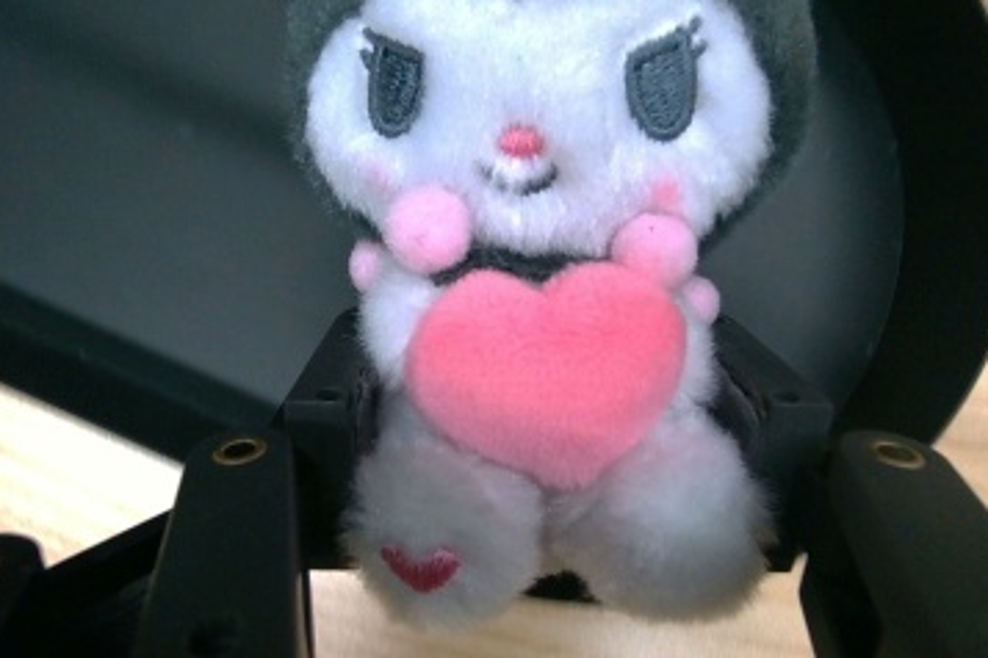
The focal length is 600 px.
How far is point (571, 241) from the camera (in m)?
0.060
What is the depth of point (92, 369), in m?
0.129
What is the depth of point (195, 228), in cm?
13.4
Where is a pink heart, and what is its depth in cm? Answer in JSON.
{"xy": [543, 363], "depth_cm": 5.5}
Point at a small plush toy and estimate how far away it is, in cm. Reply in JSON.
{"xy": [541, 131], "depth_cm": 5.8}
